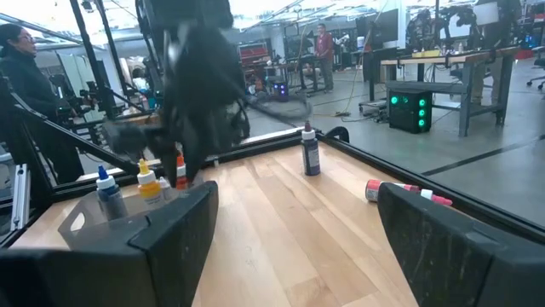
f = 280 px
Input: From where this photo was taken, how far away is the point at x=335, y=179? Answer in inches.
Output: 22.1 inches.
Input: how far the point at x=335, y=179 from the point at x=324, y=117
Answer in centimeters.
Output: 346.6 centimeters.
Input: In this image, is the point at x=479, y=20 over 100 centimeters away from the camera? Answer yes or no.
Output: Yes.
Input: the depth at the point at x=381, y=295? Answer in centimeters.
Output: 29.0 centimeters.
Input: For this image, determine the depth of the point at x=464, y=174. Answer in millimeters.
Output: 2090 millimeters.
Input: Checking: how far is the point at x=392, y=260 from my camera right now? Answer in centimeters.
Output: 33.3 centimeters.
